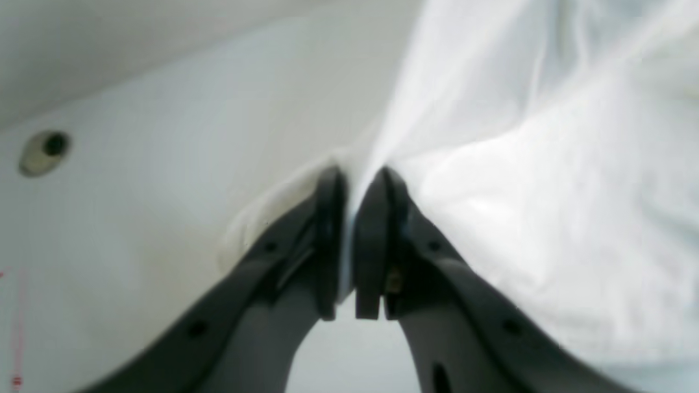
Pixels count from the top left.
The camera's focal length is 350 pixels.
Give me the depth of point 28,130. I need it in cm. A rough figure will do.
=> I'd say 45 centimetres.
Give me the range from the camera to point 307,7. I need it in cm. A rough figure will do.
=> I'd estimate 41 centimetres.
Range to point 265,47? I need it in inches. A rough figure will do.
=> Depth: 16 inches.
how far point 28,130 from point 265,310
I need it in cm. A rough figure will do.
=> Somewhere around 55 centimetres.
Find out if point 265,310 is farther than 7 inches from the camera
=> no
